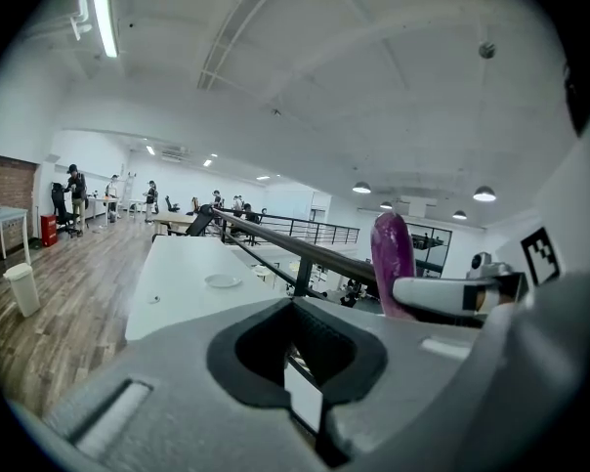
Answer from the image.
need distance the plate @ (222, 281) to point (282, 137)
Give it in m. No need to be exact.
3.9
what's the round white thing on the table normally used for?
It looks like a plate, which is normally used for serving or holding food.
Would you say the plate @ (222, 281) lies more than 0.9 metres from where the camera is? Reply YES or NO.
NO.
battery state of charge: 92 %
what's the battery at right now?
The battery is at 92 %.
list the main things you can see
A gripper, a shiny purple eggplant-like object, a white table with a plate, a black railing, a pale bin, a red cabinet, ceiling lamps, a black-and-white marker and several people.
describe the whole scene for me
It's a bright, open indoor workspace with white walls, a wood-look floor and hanging lamps, seen through a fisheye lens. The gripper fills the foreground, with a shiny purple object held up near a second gripper-like arm on the right. Behind it are a white table, a black railing and several people standing in the background.
